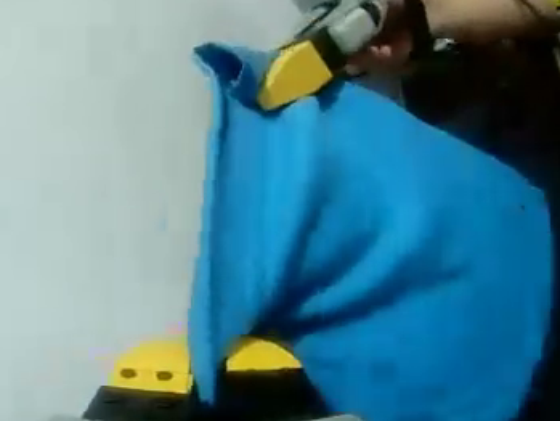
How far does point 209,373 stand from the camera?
3.37 inches

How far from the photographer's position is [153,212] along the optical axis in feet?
2.25

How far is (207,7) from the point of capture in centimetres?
106.9

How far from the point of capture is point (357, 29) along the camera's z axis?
0.644ft

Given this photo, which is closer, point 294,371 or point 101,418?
point 101,418

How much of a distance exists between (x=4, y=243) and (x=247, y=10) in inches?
50.17

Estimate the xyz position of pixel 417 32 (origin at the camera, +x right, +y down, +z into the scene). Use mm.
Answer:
(135, -152, 261)

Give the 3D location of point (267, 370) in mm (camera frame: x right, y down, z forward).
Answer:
(-2, 44, 87)

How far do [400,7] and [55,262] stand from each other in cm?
63.6

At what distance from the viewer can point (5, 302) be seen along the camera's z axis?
42.2 cm

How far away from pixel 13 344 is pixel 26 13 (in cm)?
78.1

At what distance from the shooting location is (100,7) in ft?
2.42

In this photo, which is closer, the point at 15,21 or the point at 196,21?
the point at 15,21

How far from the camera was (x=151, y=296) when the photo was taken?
2.070 feet

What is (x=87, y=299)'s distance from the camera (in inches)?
21.06

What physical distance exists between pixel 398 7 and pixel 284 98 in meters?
0.15

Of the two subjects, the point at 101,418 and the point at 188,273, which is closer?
the point at 101,418

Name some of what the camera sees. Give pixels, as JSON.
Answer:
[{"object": "blue cloth", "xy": [368, 245]}]
